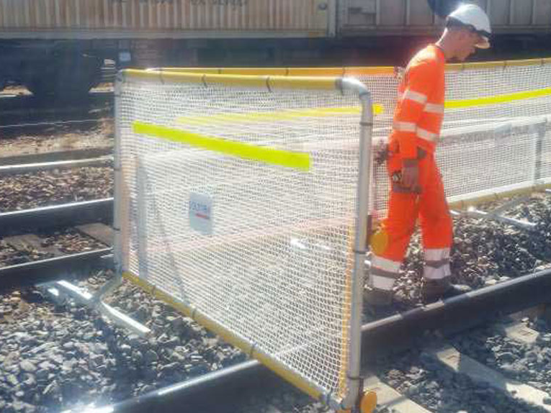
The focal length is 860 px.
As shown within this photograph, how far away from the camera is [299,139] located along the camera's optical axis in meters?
3.60

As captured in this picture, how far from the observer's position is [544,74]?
7.26 m

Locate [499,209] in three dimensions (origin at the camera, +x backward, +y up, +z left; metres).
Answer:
(-7.01, -0.03, -1.83)

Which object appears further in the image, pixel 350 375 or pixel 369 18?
pixel 369 18

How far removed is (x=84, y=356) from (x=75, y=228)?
325cm

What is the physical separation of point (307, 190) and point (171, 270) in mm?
1305

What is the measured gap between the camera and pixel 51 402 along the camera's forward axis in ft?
13.2

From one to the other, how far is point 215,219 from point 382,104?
2483mm

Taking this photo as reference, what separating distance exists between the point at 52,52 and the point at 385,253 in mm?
12933

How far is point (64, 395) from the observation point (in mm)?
4079

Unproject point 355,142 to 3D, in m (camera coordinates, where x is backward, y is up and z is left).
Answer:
(-3.34, 0.25, -0.31)

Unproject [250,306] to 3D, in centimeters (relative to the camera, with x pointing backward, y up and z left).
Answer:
(-398, -46, 12)

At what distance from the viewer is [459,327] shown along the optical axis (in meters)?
5.15

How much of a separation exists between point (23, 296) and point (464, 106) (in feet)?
11.5

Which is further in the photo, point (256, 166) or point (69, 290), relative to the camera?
point (69, 290)

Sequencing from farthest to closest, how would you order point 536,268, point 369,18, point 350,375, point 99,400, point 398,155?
point 369,18
point 536,268
point 398,155
point 99,400
point 350,375

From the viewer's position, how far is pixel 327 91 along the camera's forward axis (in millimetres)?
3413

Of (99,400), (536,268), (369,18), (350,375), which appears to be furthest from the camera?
(369,18)

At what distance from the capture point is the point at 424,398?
4250 millimetres

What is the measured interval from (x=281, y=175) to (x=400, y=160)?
1.55m

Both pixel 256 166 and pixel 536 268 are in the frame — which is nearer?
pixel 256 166

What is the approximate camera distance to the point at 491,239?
21.8 ft

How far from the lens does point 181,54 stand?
60.8ft
